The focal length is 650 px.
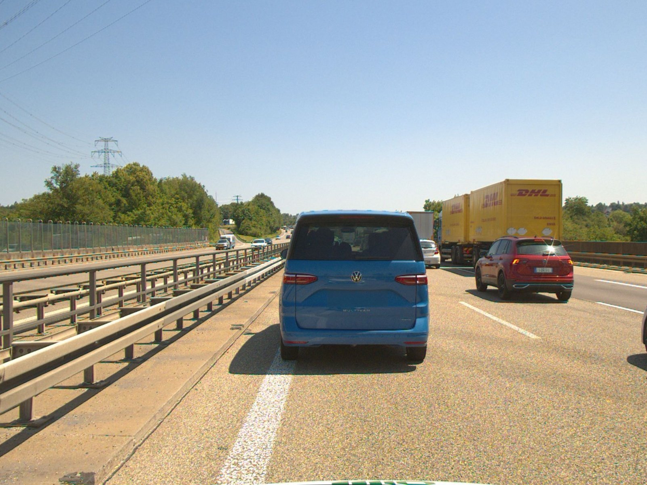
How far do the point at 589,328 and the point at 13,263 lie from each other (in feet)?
149

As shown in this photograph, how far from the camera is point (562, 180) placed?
28207 millimetres

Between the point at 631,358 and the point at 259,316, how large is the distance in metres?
6.92

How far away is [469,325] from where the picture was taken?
11753mm

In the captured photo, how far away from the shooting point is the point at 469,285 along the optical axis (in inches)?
850

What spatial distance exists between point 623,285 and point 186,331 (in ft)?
57.0

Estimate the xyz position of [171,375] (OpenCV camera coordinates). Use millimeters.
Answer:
(-1635, 1363, 7112)

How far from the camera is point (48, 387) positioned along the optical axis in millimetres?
4667

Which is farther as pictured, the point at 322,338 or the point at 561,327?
the point at 561,327

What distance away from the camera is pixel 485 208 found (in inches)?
1257

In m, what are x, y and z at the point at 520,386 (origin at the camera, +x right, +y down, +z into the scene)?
(2.06, 1.44, 6.76)

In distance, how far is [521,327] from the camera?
11.5 m

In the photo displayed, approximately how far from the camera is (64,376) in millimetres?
5003

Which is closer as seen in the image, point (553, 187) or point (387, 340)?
point (387, 340)

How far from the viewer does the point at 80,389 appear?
21.2 ft

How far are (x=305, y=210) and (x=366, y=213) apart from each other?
2.95ft

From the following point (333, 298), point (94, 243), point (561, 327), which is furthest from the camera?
point (94, 243)

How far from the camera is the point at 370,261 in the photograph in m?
7.68

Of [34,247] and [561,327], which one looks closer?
[561,327]

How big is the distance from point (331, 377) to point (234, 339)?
276 cm

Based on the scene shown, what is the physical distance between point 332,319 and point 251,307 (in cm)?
664

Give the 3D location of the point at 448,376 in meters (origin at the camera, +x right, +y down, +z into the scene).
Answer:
(1.42, 1.45, 7.39)

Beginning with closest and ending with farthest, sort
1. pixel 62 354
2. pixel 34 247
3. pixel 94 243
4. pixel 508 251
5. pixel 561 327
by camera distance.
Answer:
pixel 62 354 → pixel 561 327 → pixel 508 251 → pixel 34 247 → pixel 94 243
